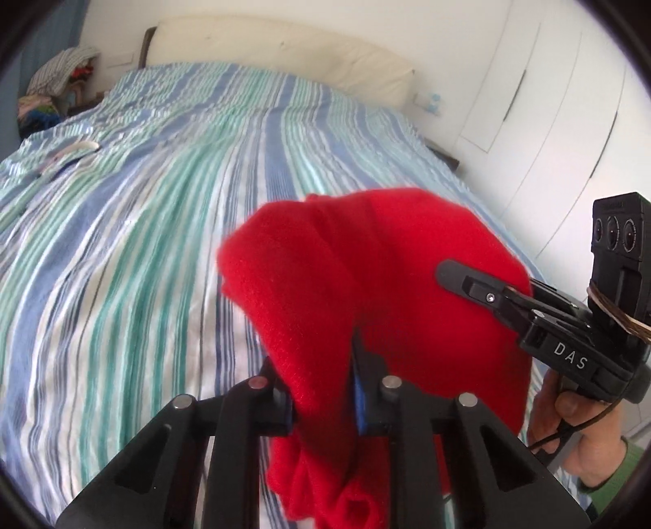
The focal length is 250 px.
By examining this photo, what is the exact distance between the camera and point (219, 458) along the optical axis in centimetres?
4.2

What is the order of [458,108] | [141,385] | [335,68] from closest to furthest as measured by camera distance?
[141,385], [335,68], [458,108]

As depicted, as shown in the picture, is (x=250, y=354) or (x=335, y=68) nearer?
(x=250, y=354)

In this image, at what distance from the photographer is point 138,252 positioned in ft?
0.726

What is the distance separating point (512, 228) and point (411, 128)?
829 mm

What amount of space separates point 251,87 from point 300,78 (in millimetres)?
286

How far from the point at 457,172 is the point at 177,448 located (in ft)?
6.692

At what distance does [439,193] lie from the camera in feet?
2.042

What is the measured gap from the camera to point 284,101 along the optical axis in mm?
906

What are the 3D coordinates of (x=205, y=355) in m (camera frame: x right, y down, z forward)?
(-0.094, 0.069, 0.179)

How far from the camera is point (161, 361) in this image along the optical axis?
0.160 m

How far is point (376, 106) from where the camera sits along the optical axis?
1.167 meters

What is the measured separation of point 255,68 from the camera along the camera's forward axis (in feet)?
3.053

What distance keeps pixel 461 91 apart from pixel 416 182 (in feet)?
4.821

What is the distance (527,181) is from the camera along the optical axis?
1.022m

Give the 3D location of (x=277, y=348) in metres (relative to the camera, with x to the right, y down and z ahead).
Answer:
(-0.015, 0.026, 0.081)

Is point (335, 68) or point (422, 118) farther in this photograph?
point (422, 118)

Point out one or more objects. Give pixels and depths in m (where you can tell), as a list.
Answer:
- striped bed [143,244]: 0.231 m
- folded red garment [366,285]
